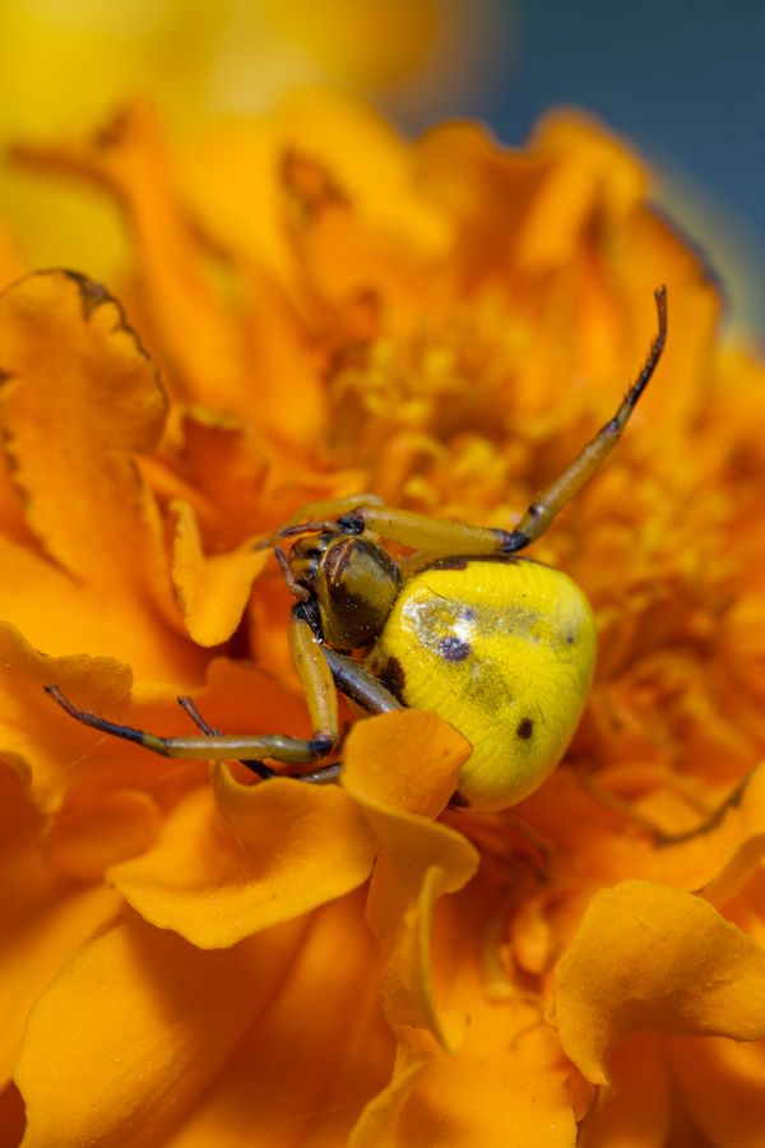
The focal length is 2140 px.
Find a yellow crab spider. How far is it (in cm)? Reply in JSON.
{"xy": [429, 634], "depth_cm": 5.6}
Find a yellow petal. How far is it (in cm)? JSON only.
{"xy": [246, 859], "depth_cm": 5.5}
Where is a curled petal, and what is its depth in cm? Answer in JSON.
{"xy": [409, 851], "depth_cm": 5.1}
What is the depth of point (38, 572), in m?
0.060
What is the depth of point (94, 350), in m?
0.059
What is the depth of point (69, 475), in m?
0.060
